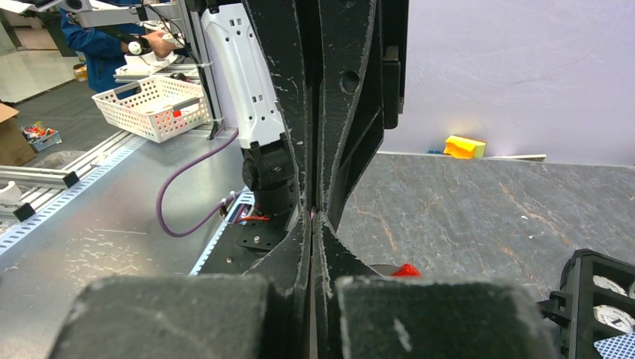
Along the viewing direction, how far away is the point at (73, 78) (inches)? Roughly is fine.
Approx. 159 inches

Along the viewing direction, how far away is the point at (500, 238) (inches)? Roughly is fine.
Approx. 20 inches

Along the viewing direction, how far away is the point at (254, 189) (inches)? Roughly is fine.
Approx. 20 inches

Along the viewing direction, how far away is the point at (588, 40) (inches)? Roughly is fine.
Approx. 24 inches

